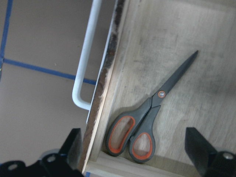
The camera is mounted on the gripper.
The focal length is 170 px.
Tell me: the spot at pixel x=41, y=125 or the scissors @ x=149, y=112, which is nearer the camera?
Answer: scissors @ x=149, y=112
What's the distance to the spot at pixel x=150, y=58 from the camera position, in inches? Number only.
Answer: 9.9
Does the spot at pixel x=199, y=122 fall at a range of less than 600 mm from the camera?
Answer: Yes
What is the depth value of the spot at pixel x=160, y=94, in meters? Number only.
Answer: 0.249
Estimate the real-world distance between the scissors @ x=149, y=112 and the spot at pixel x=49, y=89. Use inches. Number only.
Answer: 9.1
